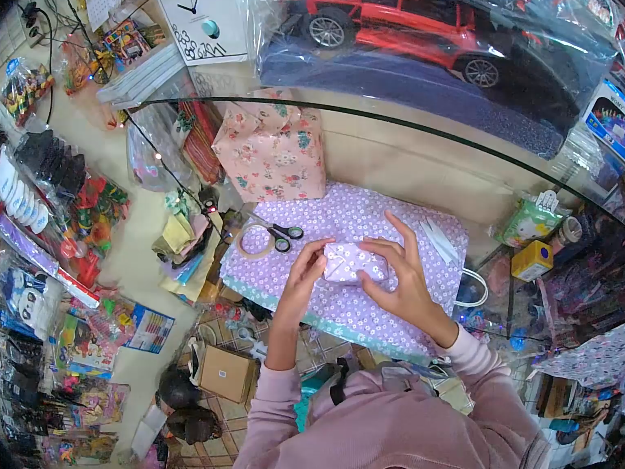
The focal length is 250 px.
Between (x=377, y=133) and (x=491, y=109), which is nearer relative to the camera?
(x=491, y=109)

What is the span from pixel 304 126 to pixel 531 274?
594mm

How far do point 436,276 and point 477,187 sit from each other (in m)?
0.210

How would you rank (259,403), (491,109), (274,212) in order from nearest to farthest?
(491,109) → (259,403) → (274,212)

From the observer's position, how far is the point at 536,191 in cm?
33.4

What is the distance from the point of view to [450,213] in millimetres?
537

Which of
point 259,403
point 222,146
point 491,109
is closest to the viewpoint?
point 491,109

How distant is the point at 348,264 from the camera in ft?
1.130

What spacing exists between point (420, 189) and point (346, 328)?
1.149ft

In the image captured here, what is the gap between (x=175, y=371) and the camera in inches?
44.84

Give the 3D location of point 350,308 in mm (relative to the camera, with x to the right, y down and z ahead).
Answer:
(75, 146, 476)

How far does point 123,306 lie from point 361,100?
1.125 metres

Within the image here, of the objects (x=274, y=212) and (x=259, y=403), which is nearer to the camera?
(x=259, y=403)

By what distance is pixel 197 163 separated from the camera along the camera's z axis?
0.610 meters

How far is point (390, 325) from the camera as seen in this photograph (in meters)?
0.449

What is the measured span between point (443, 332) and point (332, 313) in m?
0.224

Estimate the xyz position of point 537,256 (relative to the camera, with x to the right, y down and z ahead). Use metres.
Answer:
(0.467, 0.049, 0.361)

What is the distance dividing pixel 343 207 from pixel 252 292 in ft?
0.924

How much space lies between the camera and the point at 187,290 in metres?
0.946

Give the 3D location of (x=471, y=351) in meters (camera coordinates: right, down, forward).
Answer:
(0.256, 0.193, 0.312)

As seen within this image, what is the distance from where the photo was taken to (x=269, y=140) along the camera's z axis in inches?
17.10

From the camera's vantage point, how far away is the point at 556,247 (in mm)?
346

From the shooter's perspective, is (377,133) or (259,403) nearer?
(259,403)
